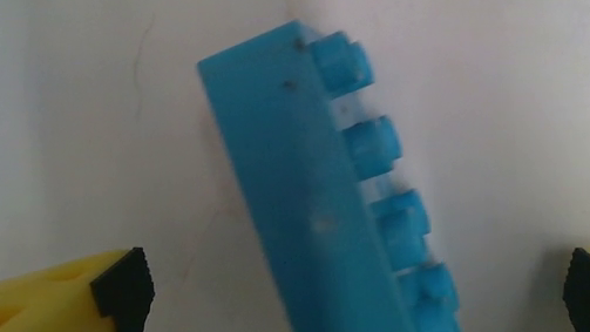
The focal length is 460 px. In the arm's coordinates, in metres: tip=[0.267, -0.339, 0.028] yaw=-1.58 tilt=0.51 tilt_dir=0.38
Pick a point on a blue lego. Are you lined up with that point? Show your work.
Blue lego: at (312, 208)
Spot straight below the gripper: (355, 273)
Offset right in the picture ≈ -0.004 m
Offset up in the picture ≈ 0.017 m
Picture right, in the arm's axes = (cos(yaw), sin(yaw)) = (cos(-1.58), sin(-1.58)) = (-0.009, -1.000)
Picture up, in the arm's axes = (-sin(yaw), cos(yaw)) = (1.000, -0.009)
Move = offset right × picture right + offset up × picture up = -0.004 × (-0.009, -1.000) + 0.017 × (1.000, -0.009) = (0.017, 0.004) m
New position = tip + move = (0.267, -0.339) + (0.017, 0.004) = (0.284, -0.335) m
Distance to move = √(0.017² + 0.004²) = 0.017 m
Lined up (within 0.02 m)? 0.017 < 0.02, so yes
